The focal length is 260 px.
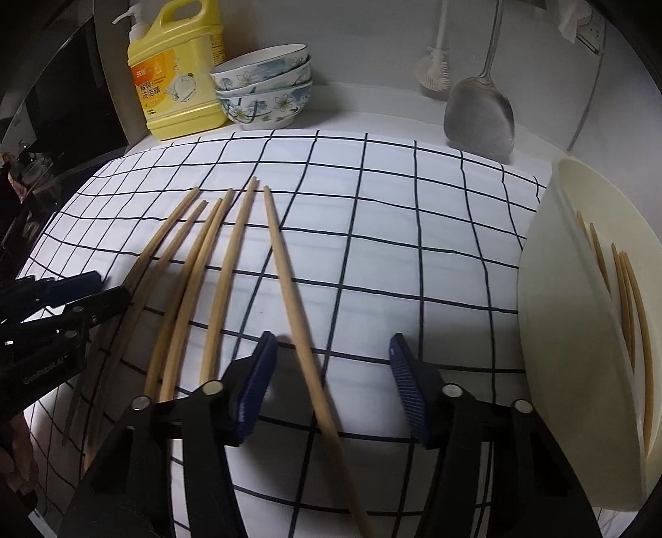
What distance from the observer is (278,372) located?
0.384 feet

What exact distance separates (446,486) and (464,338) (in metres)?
0.10

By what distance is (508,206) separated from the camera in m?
0.19

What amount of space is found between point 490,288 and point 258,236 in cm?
15.9

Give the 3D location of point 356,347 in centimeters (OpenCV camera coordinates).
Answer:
(1.2, 3.3, 12.5)

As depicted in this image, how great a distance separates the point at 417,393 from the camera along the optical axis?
7.5cm

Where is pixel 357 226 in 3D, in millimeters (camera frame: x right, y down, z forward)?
(17, -37, 169)

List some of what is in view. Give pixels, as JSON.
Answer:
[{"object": "cream plastic tub", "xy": [550, 331]}]

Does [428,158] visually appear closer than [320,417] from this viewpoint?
No

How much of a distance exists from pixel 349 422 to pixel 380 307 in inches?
2.49

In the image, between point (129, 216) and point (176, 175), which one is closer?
point (129, 216)

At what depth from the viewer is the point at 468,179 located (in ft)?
0.65

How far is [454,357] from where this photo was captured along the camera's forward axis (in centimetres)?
12.1

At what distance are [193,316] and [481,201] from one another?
23.9 cm

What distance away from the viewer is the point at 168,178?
0.21 metres

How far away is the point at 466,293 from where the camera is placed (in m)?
0.14

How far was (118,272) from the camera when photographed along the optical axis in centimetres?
14.8

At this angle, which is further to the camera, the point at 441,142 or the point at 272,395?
the point at 441,142
